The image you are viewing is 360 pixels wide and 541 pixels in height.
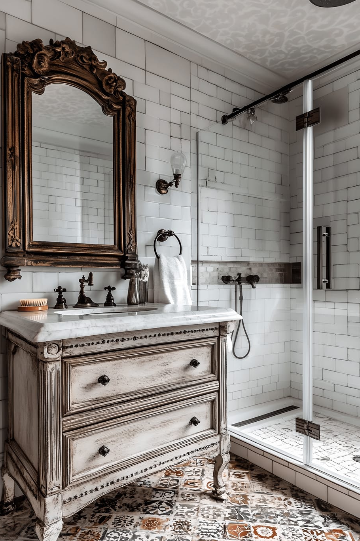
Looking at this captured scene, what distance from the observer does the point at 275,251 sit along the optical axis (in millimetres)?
2117

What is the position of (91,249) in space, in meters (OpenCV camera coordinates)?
(-0.47, -0.11, 1.96)

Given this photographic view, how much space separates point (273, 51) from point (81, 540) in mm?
3051

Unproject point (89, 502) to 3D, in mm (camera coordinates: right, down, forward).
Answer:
(-333, 853, 1325)

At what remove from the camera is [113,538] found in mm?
1429

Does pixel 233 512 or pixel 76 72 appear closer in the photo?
pixel 233 512

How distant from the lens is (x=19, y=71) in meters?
1.74

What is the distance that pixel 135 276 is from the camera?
2086mm

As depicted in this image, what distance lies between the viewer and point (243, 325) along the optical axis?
227 cm

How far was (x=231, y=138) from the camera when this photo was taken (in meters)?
2.41

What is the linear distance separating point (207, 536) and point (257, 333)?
1.09 meters

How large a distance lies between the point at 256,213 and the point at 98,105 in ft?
3.60

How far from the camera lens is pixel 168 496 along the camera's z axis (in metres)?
1.72

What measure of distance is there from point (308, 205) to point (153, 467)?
1.47 m

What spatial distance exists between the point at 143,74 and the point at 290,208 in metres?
1.23

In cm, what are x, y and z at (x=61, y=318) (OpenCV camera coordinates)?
(-43, 18, 132)

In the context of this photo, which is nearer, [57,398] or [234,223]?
[57,398]

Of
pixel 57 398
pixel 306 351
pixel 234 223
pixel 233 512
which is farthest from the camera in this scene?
pixel 234 223

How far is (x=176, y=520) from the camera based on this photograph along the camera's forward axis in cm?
154

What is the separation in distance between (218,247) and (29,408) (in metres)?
1.48

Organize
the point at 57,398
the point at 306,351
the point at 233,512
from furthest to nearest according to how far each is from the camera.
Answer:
the point at 306,351, the point at 233,512, the point at 57,398

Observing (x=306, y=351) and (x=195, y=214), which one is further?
(x=195, y=214)

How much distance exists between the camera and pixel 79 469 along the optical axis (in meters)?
1.30
